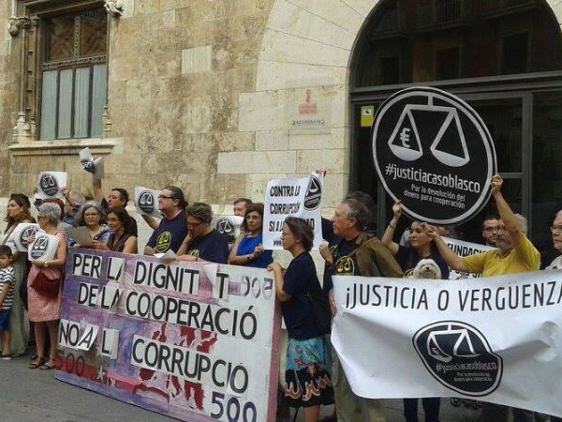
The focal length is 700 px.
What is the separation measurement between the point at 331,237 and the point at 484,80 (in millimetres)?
3101

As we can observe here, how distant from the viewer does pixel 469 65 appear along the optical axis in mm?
8366

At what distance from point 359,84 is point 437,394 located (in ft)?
17.5

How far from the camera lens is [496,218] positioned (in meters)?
5.59

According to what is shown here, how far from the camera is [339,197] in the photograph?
892cm

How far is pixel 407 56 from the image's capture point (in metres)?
8.95

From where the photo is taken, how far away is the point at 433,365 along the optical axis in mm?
4594

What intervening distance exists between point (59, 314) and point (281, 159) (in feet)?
12.0

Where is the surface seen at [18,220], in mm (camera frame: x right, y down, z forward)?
(-2992, 112, 7895)

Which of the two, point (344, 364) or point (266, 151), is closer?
point (344, 364)

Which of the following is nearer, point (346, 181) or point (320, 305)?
point (320, 305)

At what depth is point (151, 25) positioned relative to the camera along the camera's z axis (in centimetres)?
1086

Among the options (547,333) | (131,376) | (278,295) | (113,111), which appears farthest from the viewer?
(113,111)

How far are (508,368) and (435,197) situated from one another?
1241mm

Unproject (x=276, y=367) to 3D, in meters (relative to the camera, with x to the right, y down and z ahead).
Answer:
(-0.03, 1.14, 5.12)

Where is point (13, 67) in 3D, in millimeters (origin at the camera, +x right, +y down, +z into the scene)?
(-5051, -2716, 13091)

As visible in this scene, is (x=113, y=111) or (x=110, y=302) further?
(x=113, y=111)

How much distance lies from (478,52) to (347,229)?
432 centimetres

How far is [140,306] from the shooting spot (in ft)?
19.9

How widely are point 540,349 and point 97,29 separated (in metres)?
10.1

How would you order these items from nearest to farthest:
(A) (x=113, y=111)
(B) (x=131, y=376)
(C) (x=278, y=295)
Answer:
(C) (x=278, y=295) < (B) (x=131, y=376) < (A) (x=113, y=111)

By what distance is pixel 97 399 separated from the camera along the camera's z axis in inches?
241

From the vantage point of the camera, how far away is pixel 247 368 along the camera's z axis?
17.1 ft
